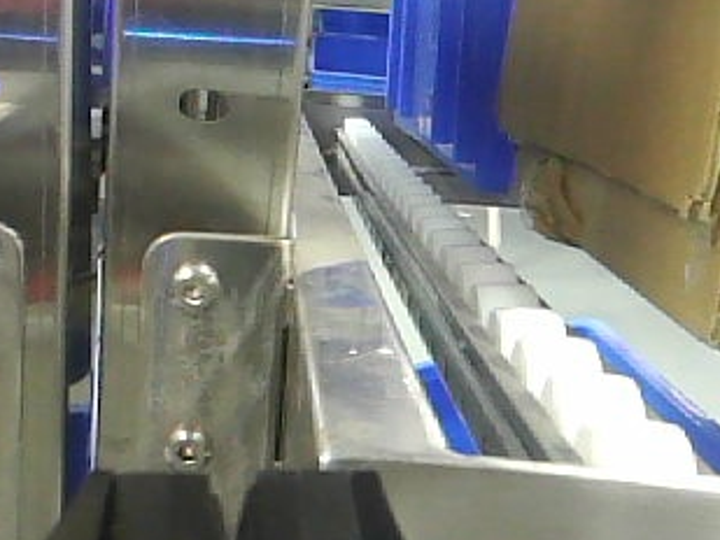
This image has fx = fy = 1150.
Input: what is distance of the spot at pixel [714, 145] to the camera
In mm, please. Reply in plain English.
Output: Along the camera's viewing axis, the spot at pixel [714, 145] is 363 mm out.
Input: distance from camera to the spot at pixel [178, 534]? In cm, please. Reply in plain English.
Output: The camera sees the spot at pixel [178, 534] at a depth of 10 cm.
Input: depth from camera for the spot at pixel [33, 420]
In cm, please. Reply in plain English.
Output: In camera coordinates, the spot at pixel [33, 420] has a depth of 30 cm.
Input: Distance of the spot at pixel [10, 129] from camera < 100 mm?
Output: no
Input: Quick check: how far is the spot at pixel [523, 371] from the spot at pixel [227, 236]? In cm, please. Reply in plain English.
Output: The estimated distance from the spot at pixel [227, 236] to the spot at pixel [523, 371] is 17 cm.
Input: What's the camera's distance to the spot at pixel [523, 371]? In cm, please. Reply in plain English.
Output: In this image, the depth of the spot at pixel [523, 371] is roughly 43 cm.
